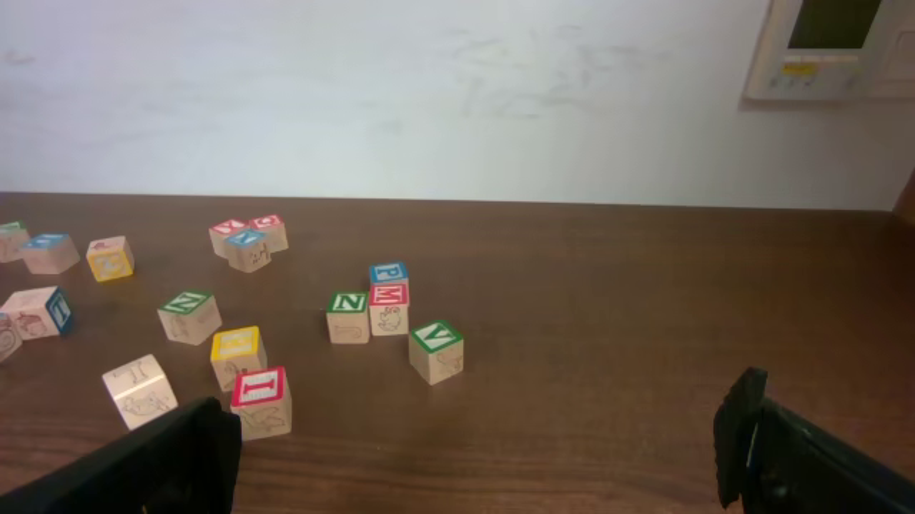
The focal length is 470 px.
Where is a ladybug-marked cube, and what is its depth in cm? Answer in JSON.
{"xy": [436, 341], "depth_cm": 32.9}
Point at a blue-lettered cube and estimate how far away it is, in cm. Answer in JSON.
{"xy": [36, 307], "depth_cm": 36.3}
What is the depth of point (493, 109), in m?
0.565
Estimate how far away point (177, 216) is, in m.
0.578
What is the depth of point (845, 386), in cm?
33.7
